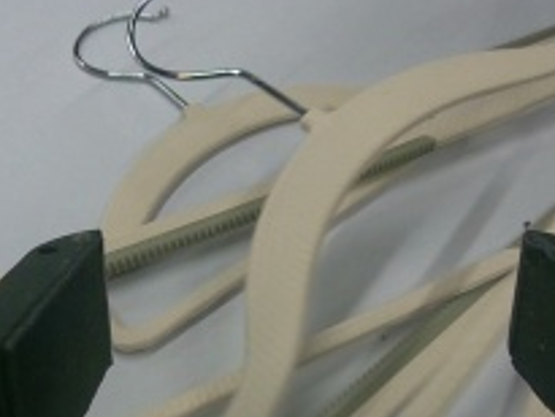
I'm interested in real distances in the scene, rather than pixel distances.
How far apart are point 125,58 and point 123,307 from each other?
0.408 ft

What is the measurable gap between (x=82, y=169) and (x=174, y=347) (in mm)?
80

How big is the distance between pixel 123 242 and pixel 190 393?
0.057m

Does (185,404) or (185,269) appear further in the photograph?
(185,269)

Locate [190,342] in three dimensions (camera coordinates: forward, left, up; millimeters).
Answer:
(167, 25, -39)

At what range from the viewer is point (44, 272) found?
0.268 feet

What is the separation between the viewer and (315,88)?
0.241 metres

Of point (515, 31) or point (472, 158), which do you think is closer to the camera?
point (472, 158)

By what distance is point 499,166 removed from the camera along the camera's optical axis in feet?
0.719

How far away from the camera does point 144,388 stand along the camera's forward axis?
15.7cm

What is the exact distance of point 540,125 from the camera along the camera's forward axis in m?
0.235

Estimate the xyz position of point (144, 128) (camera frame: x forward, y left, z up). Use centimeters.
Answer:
(22.4, 5.1, 3.0)

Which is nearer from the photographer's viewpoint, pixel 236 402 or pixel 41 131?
pixel 236 402

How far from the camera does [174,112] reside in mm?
231

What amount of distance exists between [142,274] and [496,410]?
110 mm

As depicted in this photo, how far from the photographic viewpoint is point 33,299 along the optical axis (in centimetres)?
7.4

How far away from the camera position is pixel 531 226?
7.89 inches

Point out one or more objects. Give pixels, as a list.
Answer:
- top hanger (296, 293)
